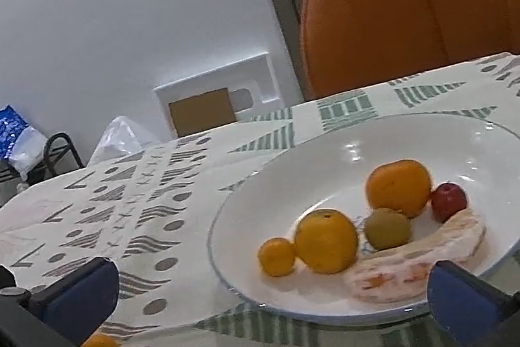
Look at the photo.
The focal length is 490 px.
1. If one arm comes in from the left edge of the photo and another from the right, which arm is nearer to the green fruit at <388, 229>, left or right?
Right.
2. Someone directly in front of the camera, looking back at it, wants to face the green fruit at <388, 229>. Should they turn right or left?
Left.
